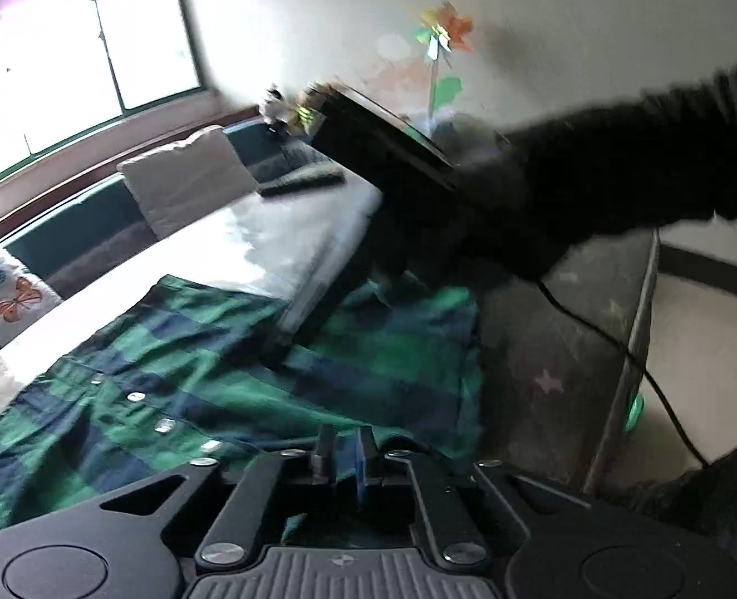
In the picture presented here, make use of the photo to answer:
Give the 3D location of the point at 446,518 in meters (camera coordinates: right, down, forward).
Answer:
(0.016, 0.041, 0.071)

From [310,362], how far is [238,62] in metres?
2.850

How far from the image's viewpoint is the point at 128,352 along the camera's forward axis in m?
0.371

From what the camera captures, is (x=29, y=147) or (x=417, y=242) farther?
(x=29, y=147)

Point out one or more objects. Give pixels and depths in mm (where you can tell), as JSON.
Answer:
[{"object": "white cushion", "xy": [186, 183], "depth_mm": 1856}, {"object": "black cable", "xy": [604, 333]}, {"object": "remote", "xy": [300, 184], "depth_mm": 758}]

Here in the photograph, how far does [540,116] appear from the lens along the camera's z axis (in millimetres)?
1517

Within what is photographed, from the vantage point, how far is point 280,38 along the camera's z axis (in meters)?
2.124

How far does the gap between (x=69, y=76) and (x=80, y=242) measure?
1.461 m

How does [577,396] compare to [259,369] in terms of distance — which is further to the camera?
[259,369]

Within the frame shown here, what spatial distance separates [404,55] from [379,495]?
2077 millimetres

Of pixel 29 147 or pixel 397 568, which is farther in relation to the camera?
pixel 29 147

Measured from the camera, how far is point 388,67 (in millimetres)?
1851

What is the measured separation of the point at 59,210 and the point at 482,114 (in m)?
1.977

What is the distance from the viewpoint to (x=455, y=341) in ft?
0.981

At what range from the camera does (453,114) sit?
1715 mm

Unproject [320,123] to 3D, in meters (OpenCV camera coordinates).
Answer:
(-0.025, -0.096, 0.211)

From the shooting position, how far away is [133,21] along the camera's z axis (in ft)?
7.081

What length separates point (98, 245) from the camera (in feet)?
5.484
